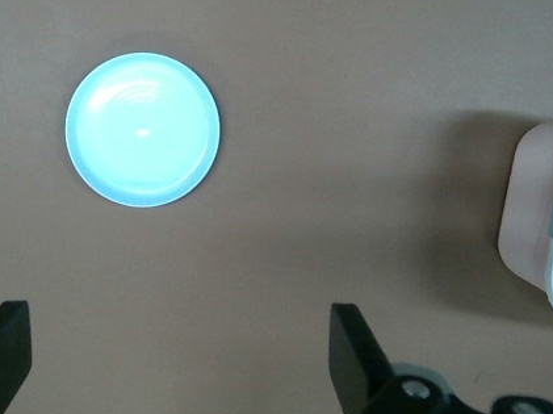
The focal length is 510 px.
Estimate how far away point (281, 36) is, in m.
0.630
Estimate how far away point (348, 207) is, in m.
0.638
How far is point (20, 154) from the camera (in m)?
0.632
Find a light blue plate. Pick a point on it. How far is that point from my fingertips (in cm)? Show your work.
Where the fingertips would meet: pixel (179, 332), depth ~ 16.4 cm
Light blue plate: pixel (142, 124), depth ~ 62.8 cm
Forward = object depth - fingertip depth = 62.8 - 16.4 = 46.4 cm
Right of the fingertips ~ -7.5 cm
Down from the fingertips ~ -8.1 cm
Total distance = sqrt(forward**2 + right**2 + down**2) = sqrt(46.4**2 + (-7.5)**2 + (-8.1)**2) = 47.7 cm
